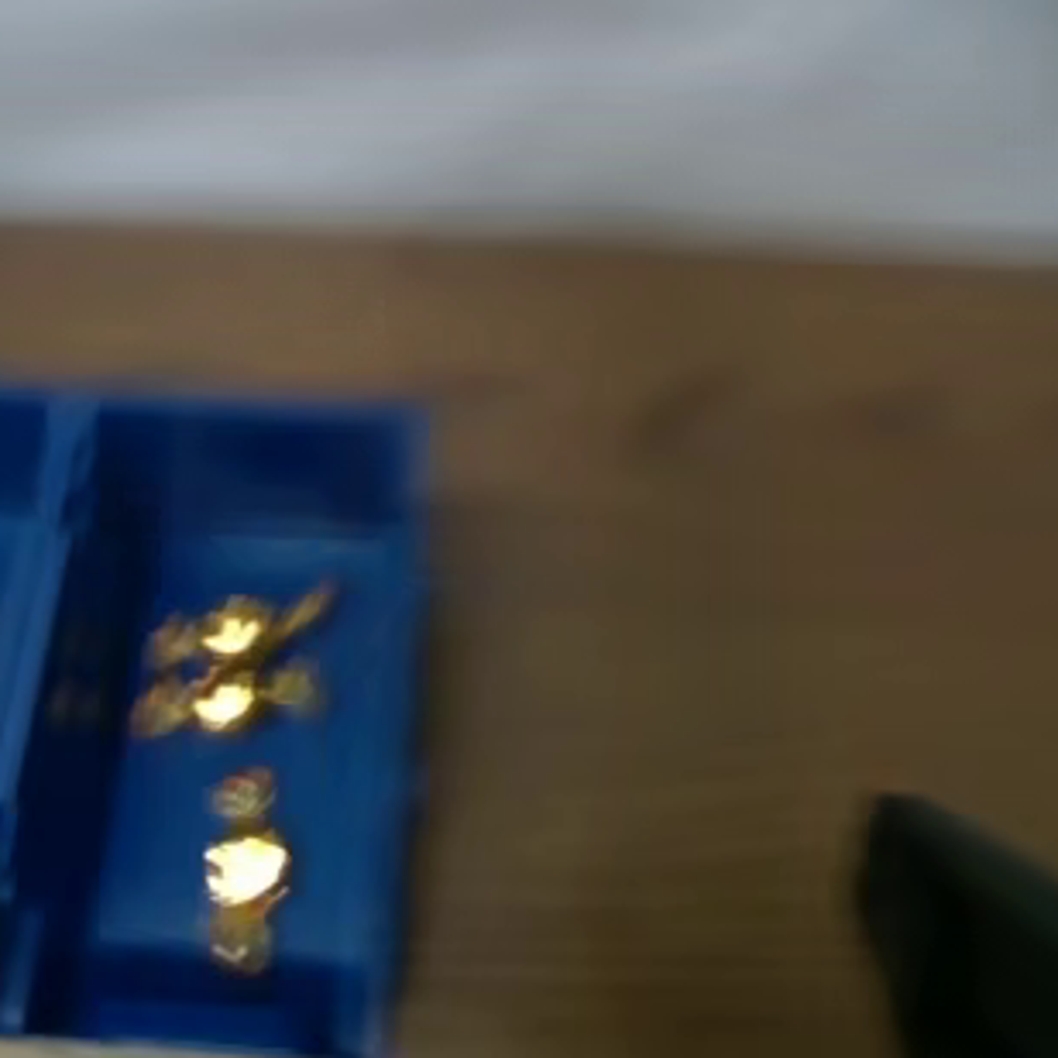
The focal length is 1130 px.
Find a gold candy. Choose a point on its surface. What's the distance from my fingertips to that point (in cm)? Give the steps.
Where the fingertips would meet: at (426, 799), depth ≈ 9.9 cm
Gold candy: at (249, 857), depth ≈ 33.6 cm
Ahead = object depth − fingertip depth = 33.6 − 9.9 = 23.7 cm
Right of the fingertips ≈ -5.2 cm
Down from the fingertips ≈ 9.0 cm
Straight-line distance = √(ahead² + right² + down²) = √(23.7² + (-5.2)² + 9.0²) = 25.9 cm
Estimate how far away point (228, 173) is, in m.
0.400
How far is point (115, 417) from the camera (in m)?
0.322
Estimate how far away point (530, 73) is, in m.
0.350
